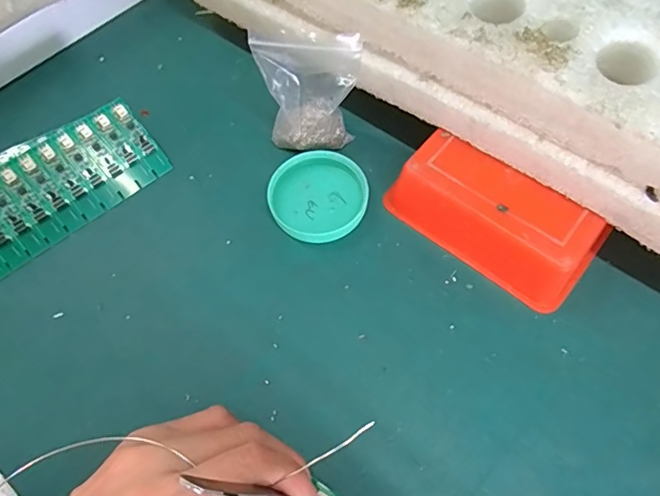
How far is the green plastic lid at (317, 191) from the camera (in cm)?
32.3
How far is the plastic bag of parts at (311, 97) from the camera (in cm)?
31.4
